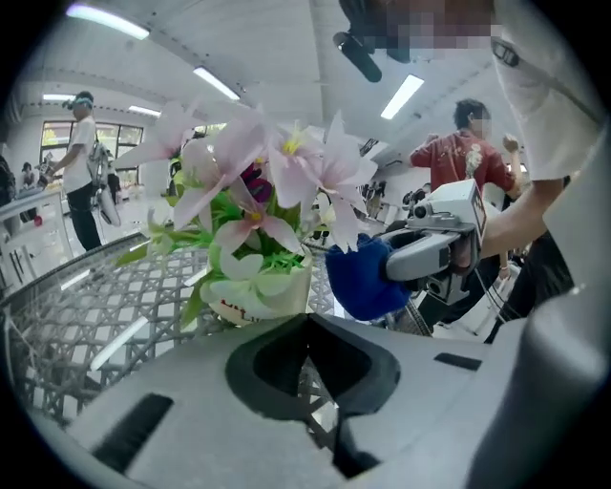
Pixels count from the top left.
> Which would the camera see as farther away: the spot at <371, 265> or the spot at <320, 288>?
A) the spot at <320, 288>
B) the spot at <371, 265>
A) the spot at <320, 288>
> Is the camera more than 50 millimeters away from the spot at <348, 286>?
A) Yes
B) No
A) Yes
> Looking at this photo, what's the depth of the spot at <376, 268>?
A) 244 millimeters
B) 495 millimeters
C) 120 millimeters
C) 120 millimeters
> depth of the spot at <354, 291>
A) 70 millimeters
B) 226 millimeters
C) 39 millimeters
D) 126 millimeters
D) 126 millimeters
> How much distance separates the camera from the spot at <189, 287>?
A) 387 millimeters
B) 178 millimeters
B) 178 millimeters
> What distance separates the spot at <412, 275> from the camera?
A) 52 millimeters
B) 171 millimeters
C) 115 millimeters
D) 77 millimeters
C) 115 millimeters
